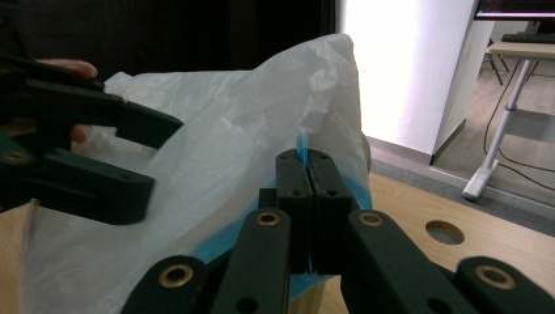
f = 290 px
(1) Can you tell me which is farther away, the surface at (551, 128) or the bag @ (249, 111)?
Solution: The surface at (551, 128)
